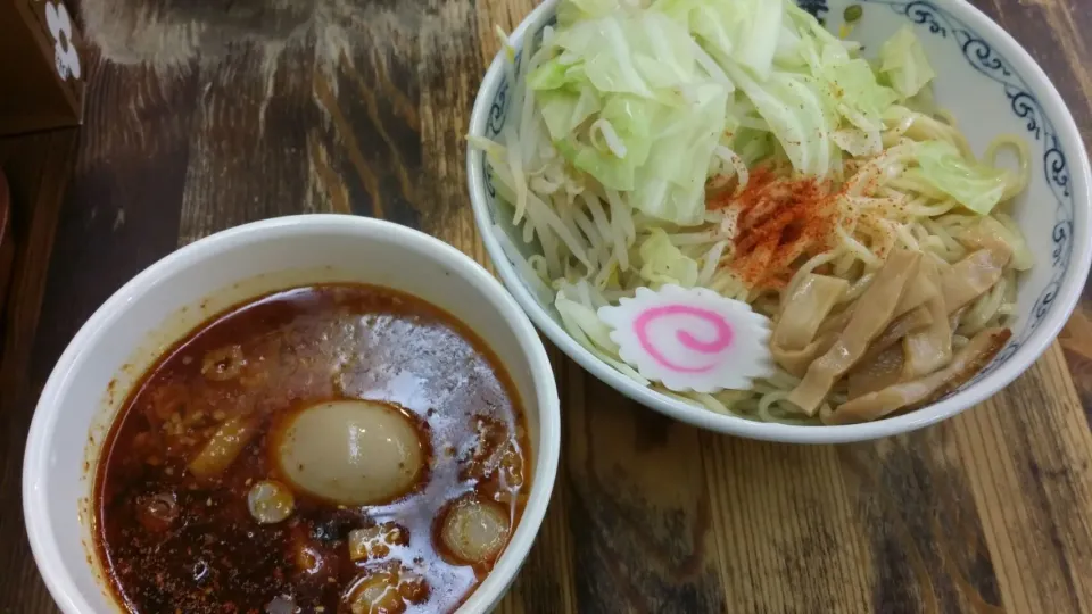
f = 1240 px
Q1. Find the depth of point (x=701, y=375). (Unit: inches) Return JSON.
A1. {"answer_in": 18.5}

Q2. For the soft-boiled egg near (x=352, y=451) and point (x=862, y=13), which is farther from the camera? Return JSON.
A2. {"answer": "point (x=862, y=13)"}

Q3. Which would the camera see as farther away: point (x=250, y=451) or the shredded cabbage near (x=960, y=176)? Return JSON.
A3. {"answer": "shredded cabbage near (x=960, y=176)"}

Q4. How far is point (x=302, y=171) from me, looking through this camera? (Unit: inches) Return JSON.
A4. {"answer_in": 21.9}

